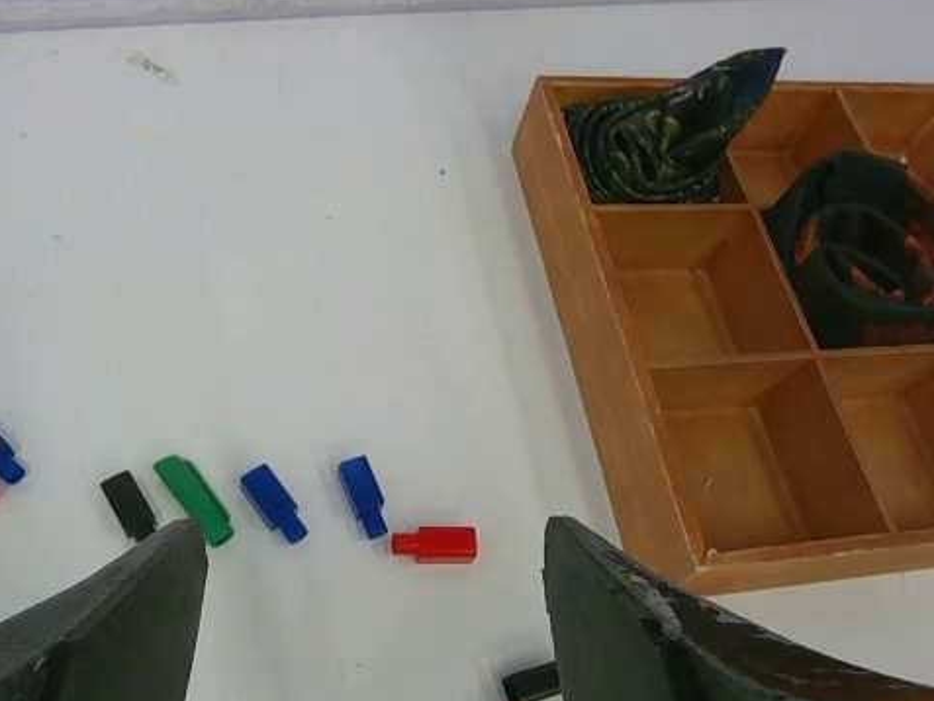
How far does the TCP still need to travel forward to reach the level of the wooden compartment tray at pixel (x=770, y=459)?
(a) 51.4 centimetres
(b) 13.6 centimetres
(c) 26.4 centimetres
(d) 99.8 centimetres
b
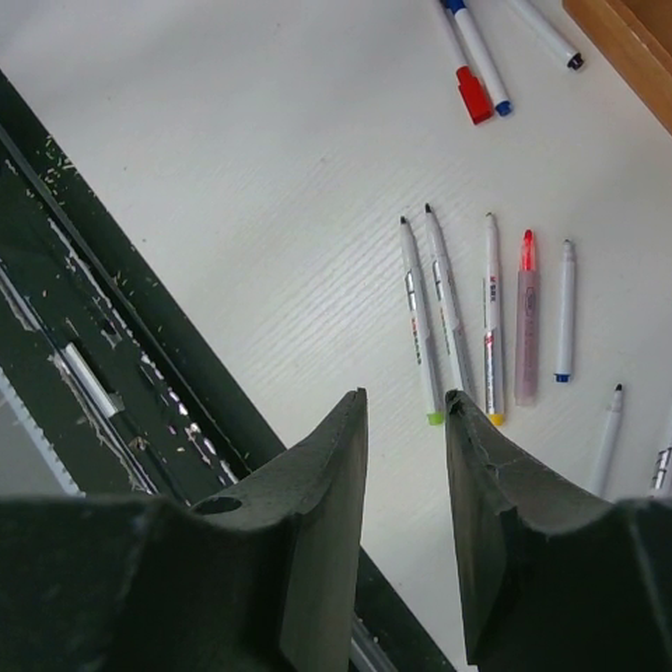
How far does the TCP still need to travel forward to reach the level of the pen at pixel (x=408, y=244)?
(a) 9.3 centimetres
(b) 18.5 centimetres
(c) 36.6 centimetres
b
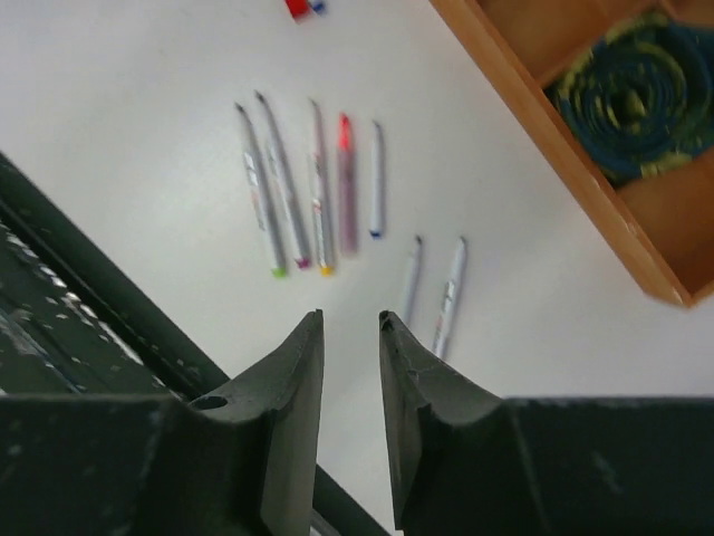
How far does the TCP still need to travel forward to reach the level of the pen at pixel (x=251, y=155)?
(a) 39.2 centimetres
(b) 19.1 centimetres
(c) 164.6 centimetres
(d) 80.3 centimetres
b
